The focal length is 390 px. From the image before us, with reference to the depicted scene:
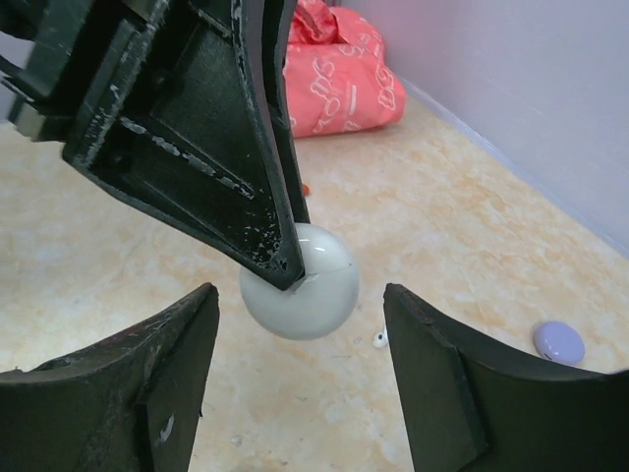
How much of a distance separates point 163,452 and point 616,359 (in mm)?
502

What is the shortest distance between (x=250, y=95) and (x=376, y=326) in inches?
13.10

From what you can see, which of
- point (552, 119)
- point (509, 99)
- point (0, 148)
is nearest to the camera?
point (0, 148)

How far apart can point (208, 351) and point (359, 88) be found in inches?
19.58

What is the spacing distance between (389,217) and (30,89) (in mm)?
435

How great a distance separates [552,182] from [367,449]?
1.575 ft

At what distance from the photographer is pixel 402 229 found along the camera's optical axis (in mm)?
494

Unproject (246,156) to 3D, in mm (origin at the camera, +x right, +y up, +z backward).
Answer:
(-22, 26, -124)

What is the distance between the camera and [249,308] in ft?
0.512

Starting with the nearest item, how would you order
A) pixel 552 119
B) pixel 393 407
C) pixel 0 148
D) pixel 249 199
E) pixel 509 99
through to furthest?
pixel 249 199 < pixel 393 407 < pixel 0 148 < pixel 552 119 < pixel 509 99

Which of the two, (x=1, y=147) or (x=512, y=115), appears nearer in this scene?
(x=1, y=147)

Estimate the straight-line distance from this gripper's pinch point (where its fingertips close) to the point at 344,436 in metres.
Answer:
0.243

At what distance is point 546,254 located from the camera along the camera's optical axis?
503 mm

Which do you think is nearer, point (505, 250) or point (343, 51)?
point (505, 250)

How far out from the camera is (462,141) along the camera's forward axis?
0.632m

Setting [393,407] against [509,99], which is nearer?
[393,407]

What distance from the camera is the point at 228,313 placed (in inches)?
15.40

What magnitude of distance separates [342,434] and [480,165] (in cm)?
45.3

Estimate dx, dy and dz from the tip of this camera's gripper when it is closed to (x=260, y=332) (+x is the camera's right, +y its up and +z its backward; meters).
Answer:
(-0.049, -0.073, -0.234)

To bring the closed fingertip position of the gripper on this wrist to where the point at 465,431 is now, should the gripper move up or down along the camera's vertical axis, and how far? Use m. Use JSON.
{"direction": "down", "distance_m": 0.018}

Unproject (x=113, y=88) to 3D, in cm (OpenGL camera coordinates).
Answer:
(-5.7, 4.2, -10.7)

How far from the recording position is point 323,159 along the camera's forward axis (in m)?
0.555

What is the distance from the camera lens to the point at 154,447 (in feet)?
0.285

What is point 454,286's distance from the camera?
45.1 centimetres

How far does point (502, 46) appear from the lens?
0.557 m

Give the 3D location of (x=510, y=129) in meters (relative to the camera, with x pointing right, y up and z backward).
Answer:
(0.307, 0.172, -0.598)

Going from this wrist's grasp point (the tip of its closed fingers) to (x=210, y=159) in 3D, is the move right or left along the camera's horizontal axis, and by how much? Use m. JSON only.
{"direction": "left", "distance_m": 0.030}
